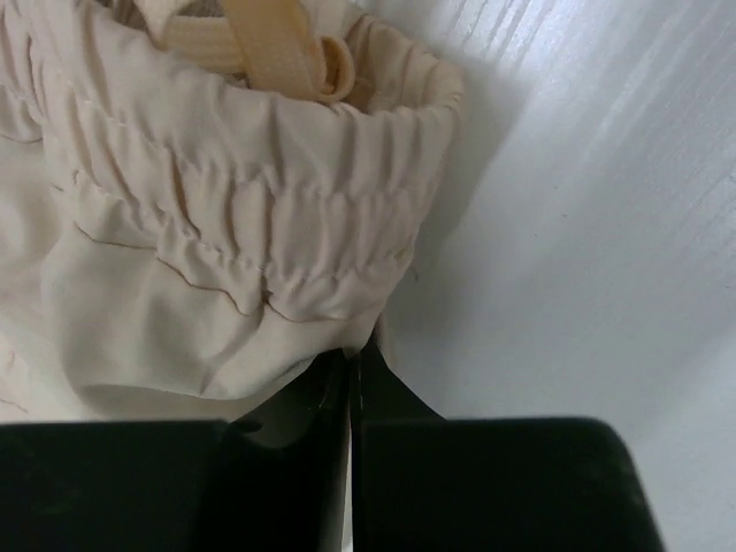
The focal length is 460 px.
left or right the gathered waistband at (231, 230) ... Left
the gathered waistband at (231, 230) camera range ... 10.0 centimeters
